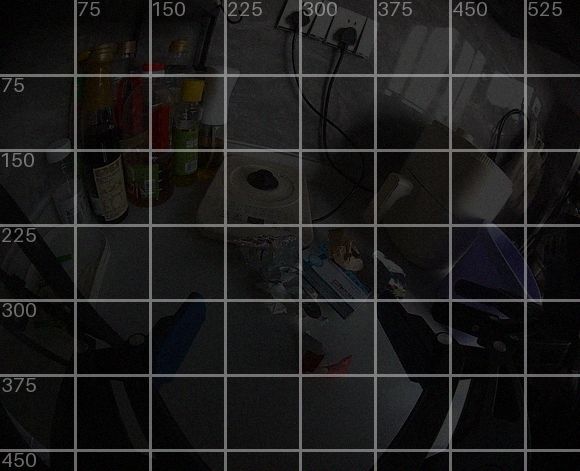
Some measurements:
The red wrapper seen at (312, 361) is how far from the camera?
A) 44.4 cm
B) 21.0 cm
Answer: B
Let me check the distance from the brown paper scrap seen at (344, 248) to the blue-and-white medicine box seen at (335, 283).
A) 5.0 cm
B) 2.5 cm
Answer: A
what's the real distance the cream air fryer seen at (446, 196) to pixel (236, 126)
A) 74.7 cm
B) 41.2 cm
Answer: B
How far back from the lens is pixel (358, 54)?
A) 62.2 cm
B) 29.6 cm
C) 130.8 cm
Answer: B
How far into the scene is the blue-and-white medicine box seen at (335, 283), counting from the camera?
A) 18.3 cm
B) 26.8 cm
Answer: B
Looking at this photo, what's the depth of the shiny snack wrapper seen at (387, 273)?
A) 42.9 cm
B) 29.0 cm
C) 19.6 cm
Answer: B
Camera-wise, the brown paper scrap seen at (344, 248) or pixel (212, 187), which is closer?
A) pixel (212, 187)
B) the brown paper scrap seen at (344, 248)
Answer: B
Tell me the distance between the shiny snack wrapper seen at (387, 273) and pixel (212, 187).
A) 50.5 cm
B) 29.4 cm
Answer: B
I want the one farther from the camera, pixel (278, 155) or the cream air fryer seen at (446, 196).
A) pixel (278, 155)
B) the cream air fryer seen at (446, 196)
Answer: A
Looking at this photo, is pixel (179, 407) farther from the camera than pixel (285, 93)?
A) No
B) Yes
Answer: A
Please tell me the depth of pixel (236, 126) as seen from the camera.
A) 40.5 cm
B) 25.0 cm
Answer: A
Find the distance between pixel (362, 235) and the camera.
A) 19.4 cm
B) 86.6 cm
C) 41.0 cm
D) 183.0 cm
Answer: C
